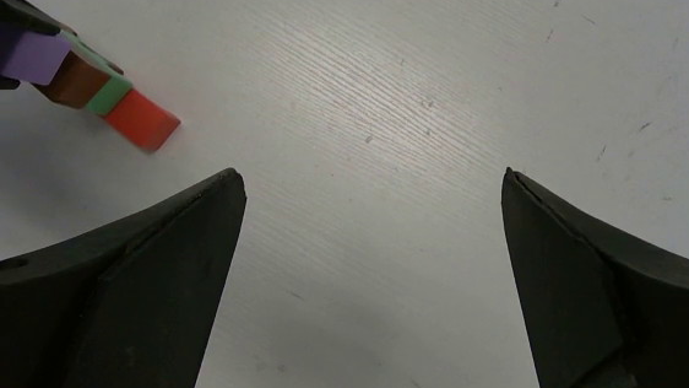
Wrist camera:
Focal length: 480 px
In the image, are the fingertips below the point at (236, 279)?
No.

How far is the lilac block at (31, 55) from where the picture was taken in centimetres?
About 25.8 cm from the camera.

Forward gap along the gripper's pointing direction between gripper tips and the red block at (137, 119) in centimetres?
13.8 cm along the approach axis.

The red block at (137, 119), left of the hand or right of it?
Left, that's it.

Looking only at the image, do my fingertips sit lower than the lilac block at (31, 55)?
Yes.

